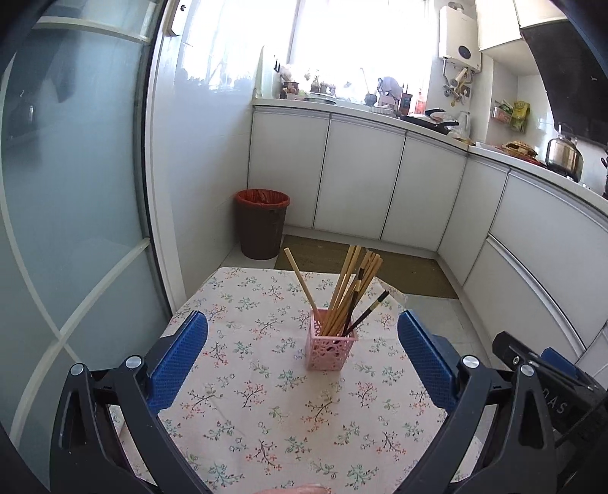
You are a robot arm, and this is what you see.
> How much distance separates the camera from the floral tablecloth at x=247, y=399?
32.6 cm
> What's the camera depth reading for the point at x=402, y=176?
114.0 cm
> how far away is the floral tablecloth at x=247, y=399 from the chopsticks at x=351, y=289
26.6 cm
> depth from camera for the pink holder at x=329, y=345
36.5 cm
> What distance is there between the point at x=285, y=206 and the pink holder at x=329, y=345?
80.8 cm
> What's the distance to the chopsticks at x=351, y=289 from the camera position?
40.5 cm
